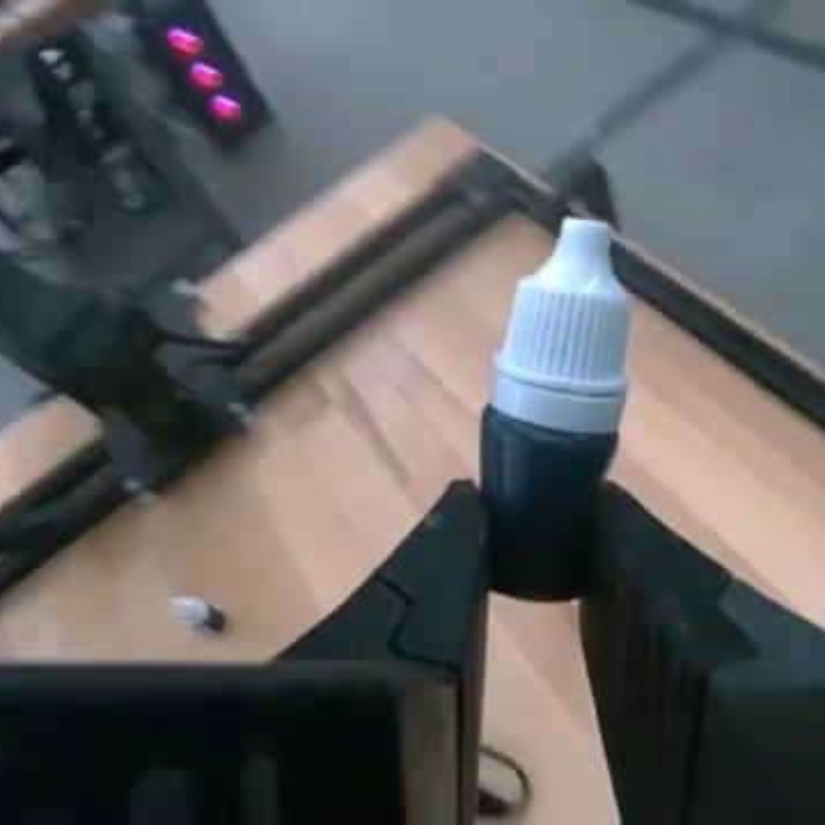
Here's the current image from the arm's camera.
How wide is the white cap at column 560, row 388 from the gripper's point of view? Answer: 1.5 centimetres
